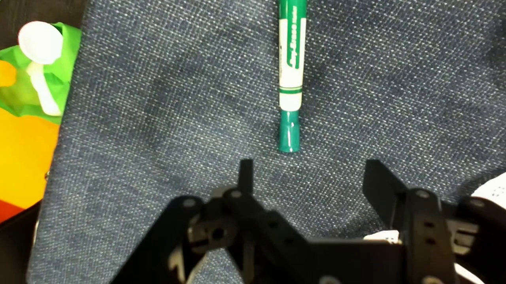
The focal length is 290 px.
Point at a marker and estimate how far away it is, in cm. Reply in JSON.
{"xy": [289, 18], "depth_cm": 20.2}
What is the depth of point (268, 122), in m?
0.24
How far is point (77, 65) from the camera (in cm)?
23.3
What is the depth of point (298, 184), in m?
0.26
